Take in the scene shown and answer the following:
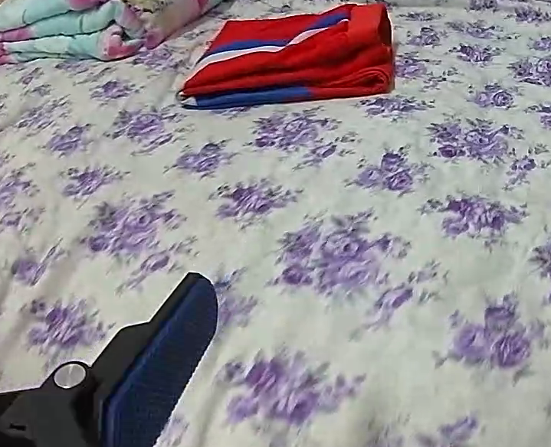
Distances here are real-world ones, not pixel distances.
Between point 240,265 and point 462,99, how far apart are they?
25.8 cm

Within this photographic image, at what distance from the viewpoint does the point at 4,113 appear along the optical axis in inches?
19.72

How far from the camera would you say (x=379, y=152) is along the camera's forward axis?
35.1 cm

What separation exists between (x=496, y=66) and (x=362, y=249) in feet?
0.971

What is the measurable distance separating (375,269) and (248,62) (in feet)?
0.889

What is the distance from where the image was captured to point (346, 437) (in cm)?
18.4

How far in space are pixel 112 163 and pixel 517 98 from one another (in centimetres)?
37.3

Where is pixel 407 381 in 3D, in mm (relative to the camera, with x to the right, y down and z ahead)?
(55, 72, 197)

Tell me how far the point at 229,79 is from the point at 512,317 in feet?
1.115

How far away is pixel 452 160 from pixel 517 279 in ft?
0.417

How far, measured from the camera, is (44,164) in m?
0.406

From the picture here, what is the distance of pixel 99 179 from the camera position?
0.378m

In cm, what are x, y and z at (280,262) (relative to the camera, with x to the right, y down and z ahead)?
(0.2, 2.3, 27.8)

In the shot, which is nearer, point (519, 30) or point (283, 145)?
point (283, 145)

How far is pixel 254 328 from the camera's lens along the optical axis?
0.240 metres

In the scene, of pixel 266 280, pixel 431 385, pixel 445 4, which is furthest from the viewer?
pixel 445 4

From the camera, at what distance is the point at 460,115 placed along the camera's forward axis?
1.221 feet

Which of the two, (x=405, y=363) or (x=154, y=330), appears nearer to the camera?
(x=154, y=330)

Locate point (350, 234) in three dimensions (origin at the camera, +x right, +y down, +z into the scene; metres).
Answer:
(0.046, 0.007, 0.287)

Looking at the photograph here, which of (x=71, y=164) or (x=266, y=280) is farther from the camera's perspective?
(x=71, y=164)

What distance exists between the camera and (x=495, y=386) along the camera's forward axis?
0.185 m

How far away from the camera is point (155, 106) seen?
0.464 metres

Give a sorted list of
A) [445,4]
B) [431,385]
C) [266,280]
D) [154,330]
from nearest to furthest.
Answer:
[154,330] → [431,385] → [266,280] → [445,4]
